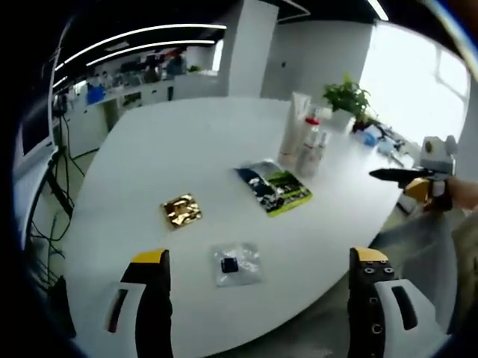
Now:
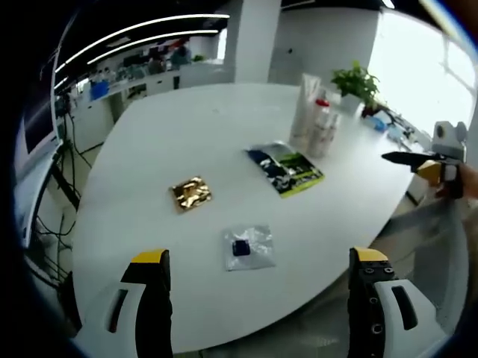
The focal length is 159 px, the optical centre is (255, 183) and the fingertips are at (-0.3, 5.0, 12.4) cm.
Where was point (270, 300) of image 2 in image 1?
[259, 314]
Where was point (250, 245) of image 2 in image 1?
[238, 262]
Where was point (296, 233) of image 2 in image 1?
[283, 250]
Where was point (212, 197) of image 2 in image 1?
[202, 215]
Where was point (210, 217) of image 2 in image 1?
[200, 234]
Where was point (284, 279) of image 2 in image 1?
[273, 294]
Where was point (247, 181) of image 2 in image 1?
[236, 200]
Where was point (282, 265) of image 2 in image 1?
[271, 281]
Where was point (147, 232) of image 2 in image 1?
[139, 247]
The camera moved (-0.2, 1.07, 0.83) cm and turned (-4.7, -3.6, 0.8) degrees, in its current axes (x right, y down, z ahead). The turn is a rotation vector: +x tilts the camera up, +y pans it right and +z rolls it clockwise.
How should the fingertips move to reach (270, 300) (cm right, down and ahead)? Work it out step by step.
Same point in image 1: (259, 314)
Lens distortion: too large to triangulate
Depth by eye ≈ 15.1 cm
Right of the camera ≈ 1.9 cm
Down from the camera ≈ 14.0 cm
Offset = (right, down, depth) - fingertips = (1.9, 14.0, 15.1) - (-0.3, 5.0, 12.4) = (2.2, 9.0, 2.7) cm
Would the fingertips close on that exact spot? no
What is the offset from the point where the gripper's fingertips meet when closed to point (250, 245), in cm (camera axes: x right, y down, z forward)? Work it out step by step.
Same point in image 1: (238, 262)
Lens distortion: small
Corrected for the turn = (238, 262) rotated by (4.7, 3.6, -0.8) degrees = (249, 246)
Shift in x = 249 - 250 = -1 px, too small to triangulate
Depth by eye ≈ 20.3 cm
Right of the camera ≈ -0.7 cm
Down from the camera ≈ 8.4 cm
Offset = (right, down, depth) - fingertips = (-0.7, 8.4, 20.3) - (-0.3, 5.0, 12.4) = (-0.4, 3.4, 7.9) cm
Would the fingertips close on that exact spot? no
